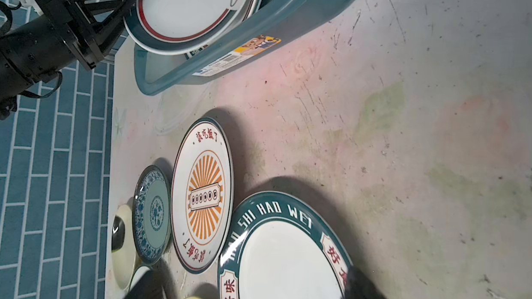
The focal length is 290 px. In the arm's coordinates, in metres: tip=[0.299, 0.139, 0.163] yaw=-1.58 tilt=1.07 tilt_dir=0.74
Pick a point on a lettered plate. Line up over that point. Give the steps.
Lettered plate: pixel (287, 285)
Where the gripper would land: (429, 235)
Gap right in the picture ≈ -0.127 m
Gap up in the picture ≈ -0.056 m
Picture right, in the arm's axes = (cos(yaw), sin(yaw)) = (cos(-1.58), sin(-1.58)) = (-0.009, -1.000)
Picture up, in the arm's axes = (-sin(yaw), cos(yaw)) = (1.000, -0.009)
Move = gap right × picture right + gap up × picture up = -0.127 × (-0.009, -1.000) + (-0.056) × (1.000, -0.009) = (-0.055, 0.128) m
Target = tip + move = (0.299, 0.139) + (-0.055, 0.128) = (0.244, 0.267) m
Length of the move = √((-0.055)² + 0.128²) = 0.139 m
Already lined up (within 0.02 m)? 0.139 ≥ 0.02, so no
